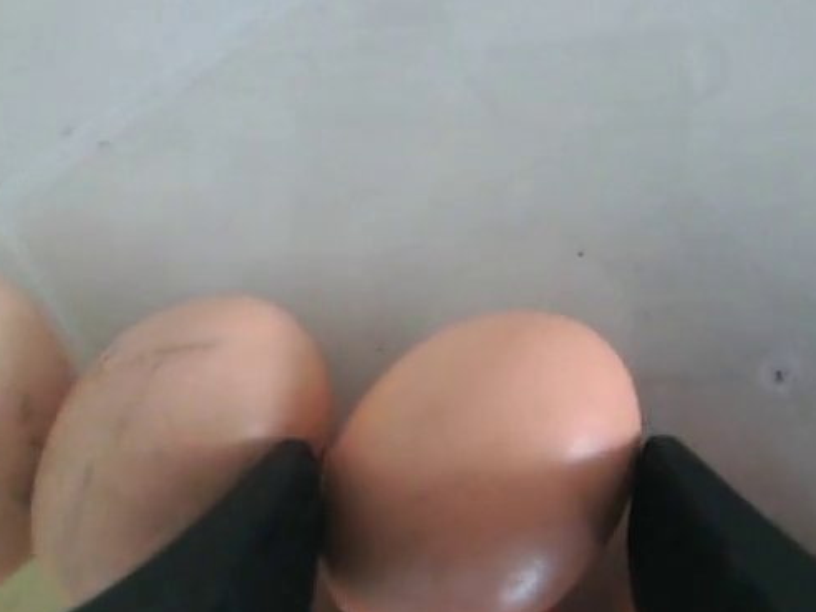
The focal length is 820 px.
<question>Where along the depth axis is the egg located at column 483, row 483, counting from the camera in mm?</question>
<answer>Approximately 105 mm</answer>
<question>The egg located at column 483, row 483 — how much sideways and how much up or down to line up in mm?</question>
<answer>Right 1 mm / up 11 mm</answer>
